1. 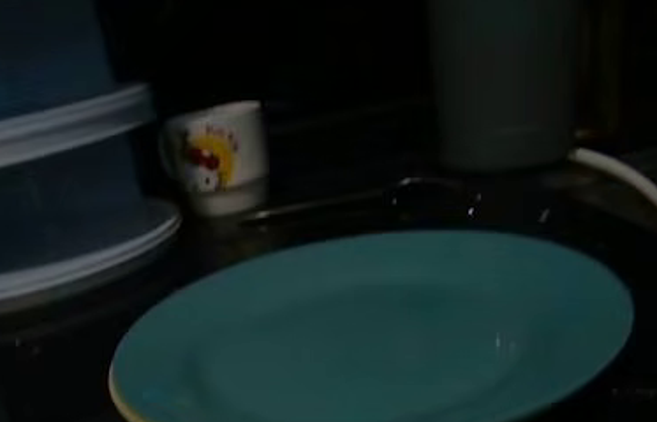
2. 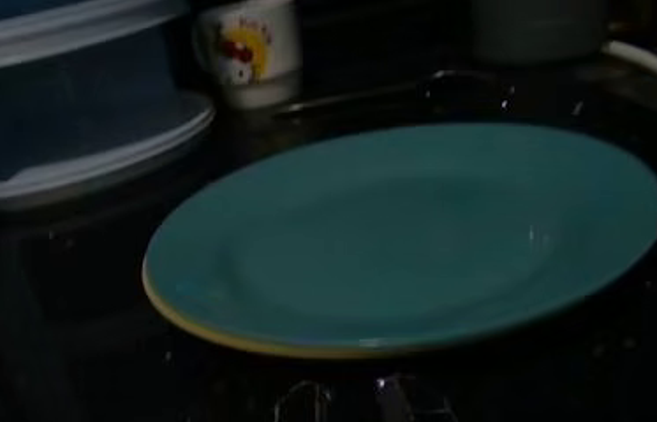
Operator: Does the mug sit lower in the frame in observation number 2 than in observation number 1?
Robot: no
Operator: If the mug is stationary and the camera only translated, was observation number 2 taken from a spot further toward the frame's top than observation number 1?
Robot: no
